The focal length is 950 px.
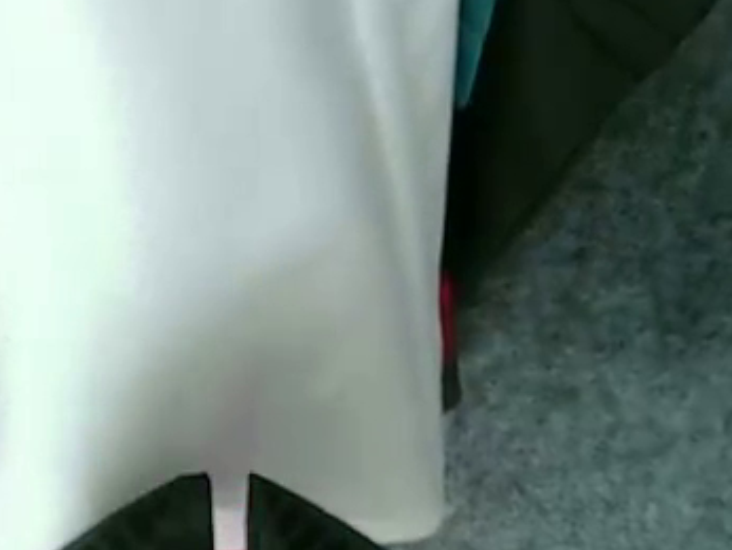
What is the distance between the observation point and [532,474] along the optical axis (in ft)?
0.58

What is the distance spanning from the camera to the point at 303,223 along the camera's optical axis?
0.327 feet

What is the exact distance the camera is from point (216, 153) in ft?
0.30

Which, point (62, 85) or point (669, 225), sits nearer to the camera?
point (62, 85)

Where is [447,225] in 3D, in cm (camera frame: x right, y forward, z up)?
(1.3, 15.6, 0.8)

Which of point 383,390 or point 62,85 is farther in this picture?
point 383,390

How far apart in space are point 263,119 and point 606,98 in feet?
0.25

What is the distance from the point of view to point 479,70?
0.15 metres

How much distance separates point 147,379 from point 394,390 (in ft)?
0.11

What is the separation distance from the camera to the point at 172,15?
3.41 inches

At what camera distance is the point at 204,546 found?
0.363 feet

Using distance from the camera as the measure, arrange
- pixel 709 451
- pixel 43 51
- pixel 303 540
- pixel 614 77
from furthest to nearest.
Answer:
1. pixel 709 451
2. pixel 614 77
3. pixel 303 540
4. pixel 43 51

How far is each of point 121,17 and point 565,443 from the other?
0.391ft

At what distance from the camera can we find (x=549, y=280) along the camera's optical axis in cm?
16.9

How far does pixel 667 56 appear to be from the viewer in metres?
0.15

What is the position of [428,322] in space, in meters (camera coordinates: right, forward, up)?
(0.008, 0.124, -0.006)

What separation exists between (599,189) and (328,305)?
0.247 feet

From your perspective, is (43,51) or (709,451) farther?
(709,451)

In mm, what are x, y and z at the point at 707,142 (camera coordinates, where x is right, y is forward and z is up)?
(55, 166, 21)

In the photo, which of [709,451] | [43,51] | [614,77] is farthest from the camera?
[709,451]

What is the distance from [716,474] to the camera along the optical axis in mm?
177

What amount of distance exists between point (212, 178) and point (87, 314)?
19 mm
